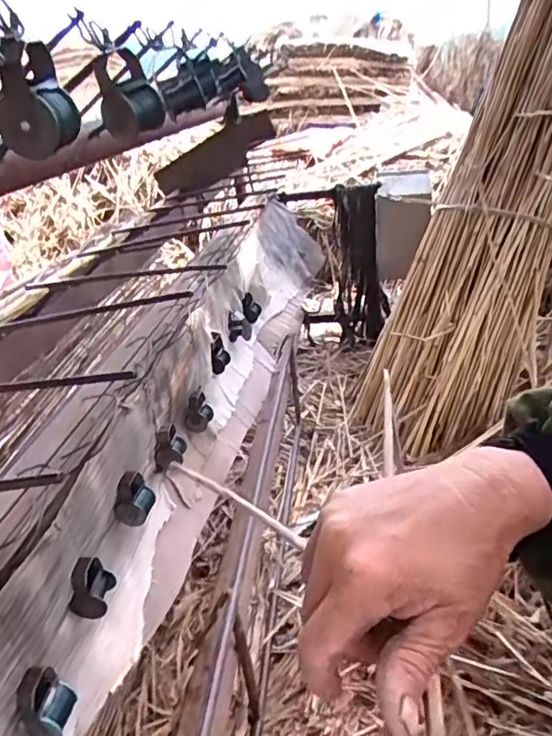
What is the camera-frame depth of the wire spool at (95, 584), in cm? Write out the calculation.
Edges: (92, 557), (92, 619)
True size across the view ≈ 7.7 cm
Apparent size = 619 - 557 = 62 px
Focal length ≈ 550 px
Depth = focal length × true size / apparent size = 550 × 7.7 / 62 = 68.3 cm
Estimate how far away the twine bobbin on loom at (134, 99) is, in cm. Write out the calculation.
Edges: (104, 55), (133, 137)
True size across the view ≈ 8.2 cm
Apparent size = √((133 - 104)² + (137 - 55)²) = 87 px
Depth = focal length × true size / apparent size = 550 × 8.2 / 87 = 51.8 cm
